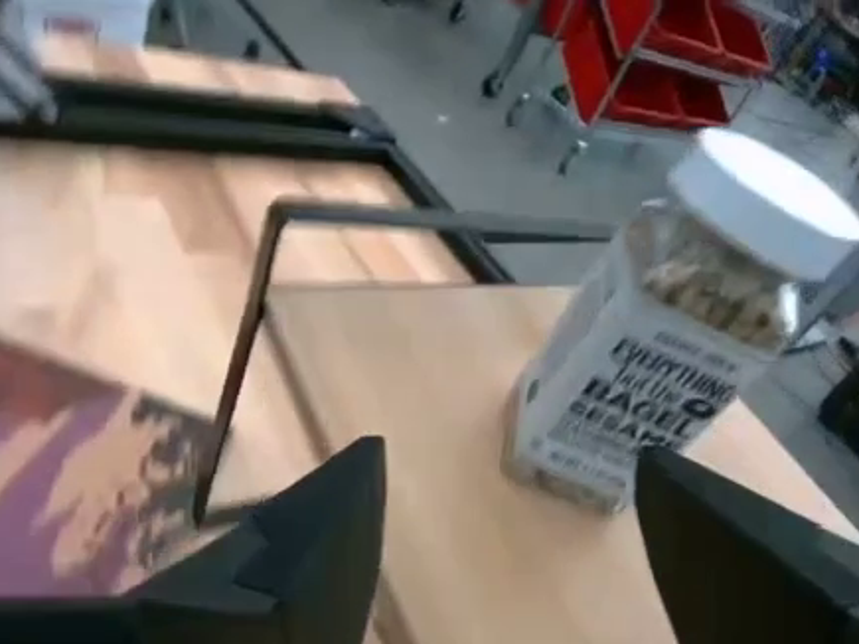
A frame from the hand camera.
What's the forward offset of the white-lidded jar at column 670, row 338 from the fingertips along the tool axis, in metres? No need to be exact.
0.06 m
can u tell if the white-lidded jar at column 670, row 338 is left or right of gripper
right
